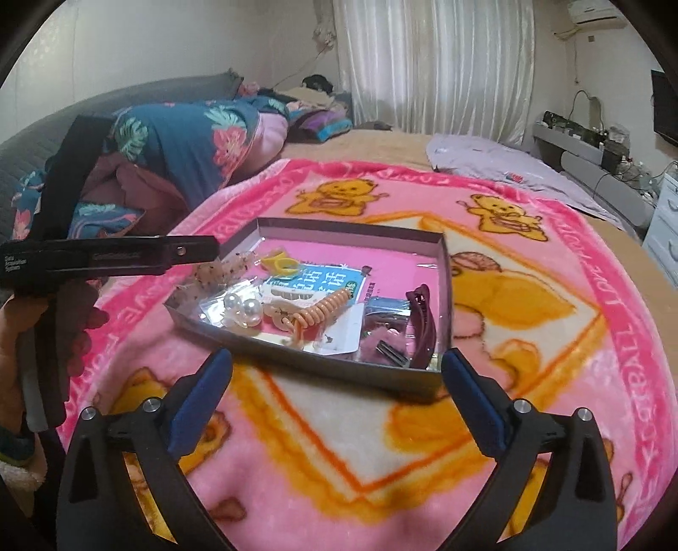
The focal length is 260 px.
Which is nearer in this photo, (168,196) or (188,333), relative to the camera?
(188,333)

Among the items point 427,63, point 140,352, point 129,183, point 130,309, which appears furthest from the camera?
point 427,63

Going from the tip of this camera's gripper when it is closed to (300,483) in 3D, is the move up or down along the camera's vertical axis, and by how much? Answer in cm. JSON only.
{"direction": "down", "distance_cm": 11.1}

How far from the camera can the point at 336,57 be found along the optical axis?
6.486 ft

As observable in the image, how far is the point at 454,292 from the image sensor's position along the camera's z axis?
0.304m

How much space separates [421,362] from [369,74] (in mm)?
2817

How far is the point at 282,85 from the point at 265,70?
10.80 inches

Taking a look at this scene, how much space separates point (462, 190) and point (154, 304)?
686 millimetres

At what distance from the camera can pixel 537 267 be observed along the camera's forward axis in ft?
1.070

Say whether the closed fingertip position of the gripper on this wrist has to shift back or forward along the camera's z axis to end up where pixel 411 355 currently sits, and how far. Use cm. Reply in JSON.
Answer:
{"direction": "forward", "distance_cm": 8.3}

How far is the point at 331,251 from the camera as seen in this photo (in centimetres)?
38.5

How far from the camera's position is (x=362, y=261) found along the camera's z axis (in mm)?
360

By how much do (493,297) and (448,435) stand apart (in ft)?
0.627

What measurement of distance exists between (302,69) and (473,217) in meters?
2.727

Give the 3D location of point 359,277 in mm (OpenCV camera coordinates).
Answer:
(29, -1, 327)

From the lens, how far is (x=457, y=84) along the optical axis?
71.43 inches

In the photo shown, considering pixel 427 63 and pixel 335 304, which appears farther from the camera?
pixel 427 63

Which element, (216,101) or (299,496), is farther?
(216,101)

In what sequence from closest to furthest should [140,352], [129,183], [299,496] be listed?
[299,496]
[140,352]
[129,183]

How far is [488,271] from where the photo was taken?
1.077 ft

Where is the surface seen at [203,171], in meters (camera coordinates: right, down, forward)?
(-0.301, -0.242, 0.498)

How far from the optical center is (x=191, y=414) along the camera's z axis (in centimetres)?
6.8

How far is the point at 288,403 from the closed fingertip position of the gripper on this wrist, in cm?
10.9

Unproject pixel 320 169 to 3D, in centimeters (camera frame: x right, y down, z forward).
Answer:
(-4.3, -29.8, 67.0)

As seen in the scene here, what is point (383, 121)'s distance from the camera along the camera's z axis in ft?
7.628

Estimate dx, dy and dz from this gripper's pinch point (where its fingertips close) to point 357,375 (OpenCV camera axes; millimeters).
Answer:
(16, 43, 74)

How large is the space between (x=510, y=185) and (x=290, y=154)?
85.2 centimetres
